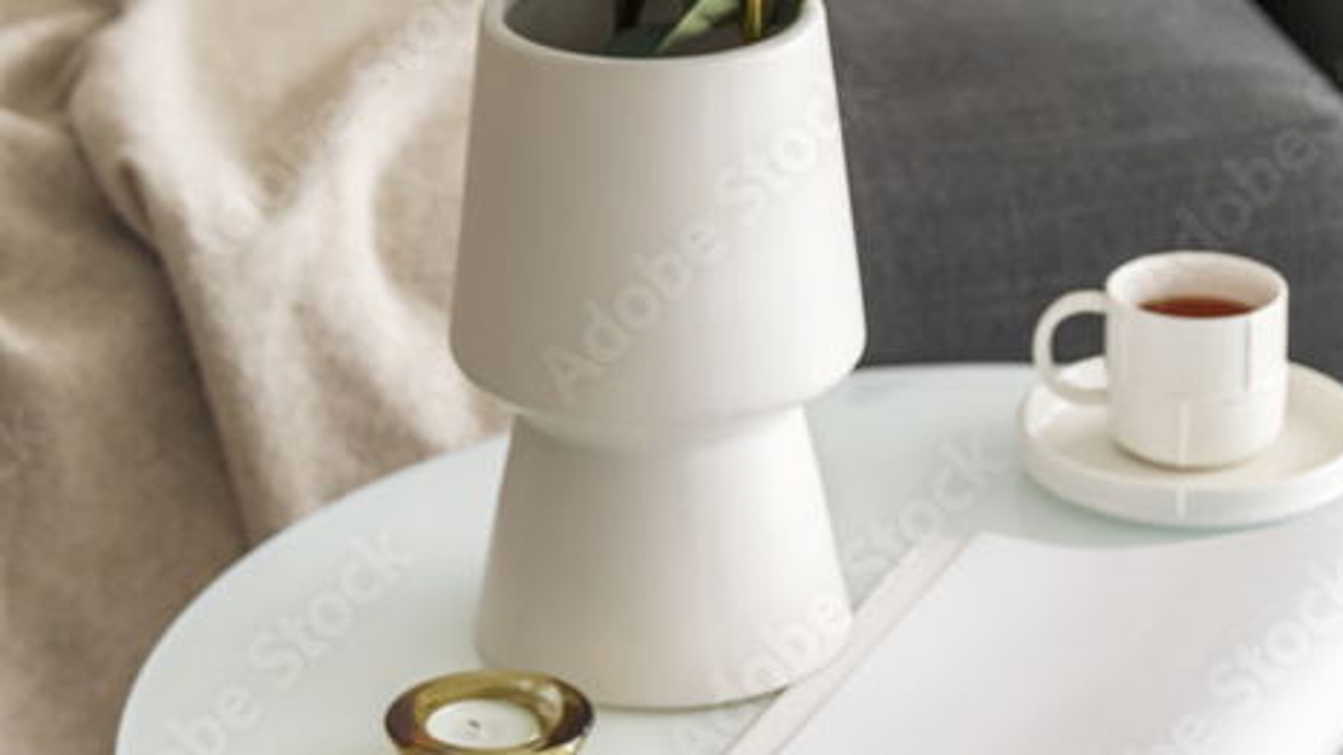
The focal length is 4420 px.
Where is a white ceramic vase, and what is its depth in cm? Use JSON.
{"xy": [655, 344], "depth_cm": 158.3}
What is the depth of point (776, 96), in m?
1.576
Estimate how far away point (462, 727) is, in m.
1.594
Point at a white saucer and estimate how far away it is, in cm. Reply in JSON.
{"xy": [1200, 497], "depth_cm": 175.2}
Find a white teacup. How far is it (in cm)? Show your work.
Location: (1183, 355)
Opposite edges: (1036, 327), (1286, 378)
Apparent size = sqrt((1286 - 1036)^2 + (378 - 327)^2) = 255 px
Real size: about 10.3 cm
Distance = focal length * real size / apparent size = 4420 * 10.3 / 255 = 178.5 cm
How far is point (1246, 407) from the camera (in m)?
1.772
